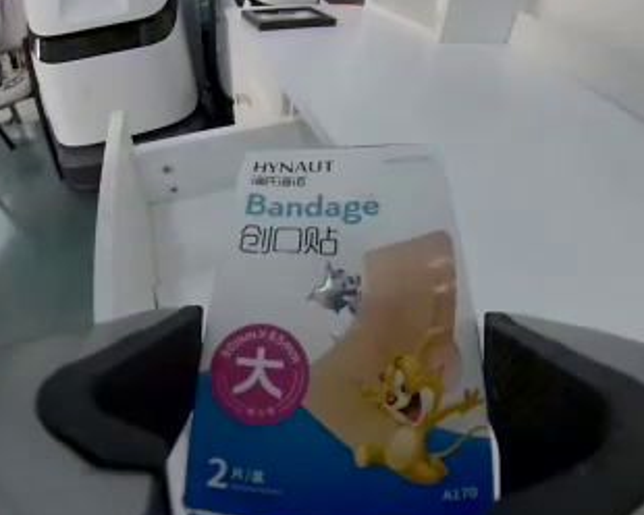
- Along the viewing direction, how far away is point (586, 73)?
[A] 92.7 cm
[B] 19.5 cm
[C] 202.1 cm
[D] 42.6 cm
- D
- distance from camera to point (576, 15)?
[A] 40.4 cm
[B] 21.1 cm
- A
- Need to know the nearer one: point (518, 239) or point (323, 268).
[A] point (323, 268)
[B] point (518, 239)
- A
